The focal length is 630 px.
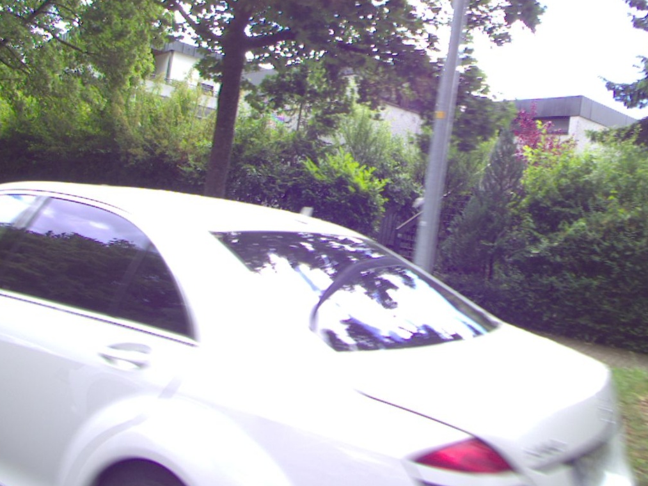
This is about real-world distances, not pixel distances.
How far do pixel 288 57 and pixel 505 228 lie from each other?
4720 millimetres

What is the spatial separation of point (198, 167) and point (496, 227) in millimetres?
7372

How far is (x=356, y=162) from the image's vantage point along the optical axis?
14.4m

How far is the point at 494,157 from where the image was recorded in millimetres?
11310

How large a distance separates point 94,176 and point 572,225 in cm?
1236

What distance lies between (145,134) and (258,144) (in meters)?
3.77

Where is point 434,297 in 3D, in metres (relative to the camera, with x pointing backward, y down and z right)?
(-2.92, 0.24, 0.52)

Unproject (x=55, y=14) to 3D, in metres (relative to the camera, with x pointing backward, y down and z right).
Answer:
(-16.29, -5.54, -6.69)

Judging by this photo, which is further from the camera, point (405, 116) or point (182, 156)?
point (405, 116)

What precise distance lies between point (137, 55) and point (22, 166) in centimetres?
739

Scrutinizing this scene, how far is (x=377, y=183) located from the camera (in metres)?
12.4

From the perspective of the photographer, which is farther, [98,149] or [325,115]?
[98,149]

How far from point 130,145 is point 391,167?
20.8ft

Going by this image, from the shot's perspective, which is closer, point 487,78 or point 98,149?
point 487,78

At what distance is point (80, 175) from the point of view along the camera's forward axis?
57.8 ft

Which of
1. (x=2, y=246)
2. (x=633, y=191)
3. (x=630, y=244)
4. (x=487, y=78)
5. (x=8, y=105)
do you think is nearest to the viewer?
(x=2, y=246)

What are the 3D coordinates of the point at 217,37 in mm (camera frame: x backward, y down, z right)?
(-7927, -2474, -1310)

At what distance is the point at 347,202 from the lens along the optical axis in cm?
1243

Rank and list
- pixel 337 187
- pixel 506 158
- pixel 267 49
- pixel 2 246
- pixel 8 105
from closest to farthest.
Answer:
pixel 2 246 < pixel 267 49 < pixel 506 158 < pixel 337 187 < pixel 8 105

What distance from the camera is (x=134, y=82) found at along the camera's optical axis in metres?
16.1

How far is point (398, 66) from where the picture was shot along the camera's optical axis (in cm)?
689

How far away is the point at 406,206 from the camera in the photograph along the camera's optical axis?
1557cm

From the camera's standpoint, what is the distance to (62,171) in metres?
18.2
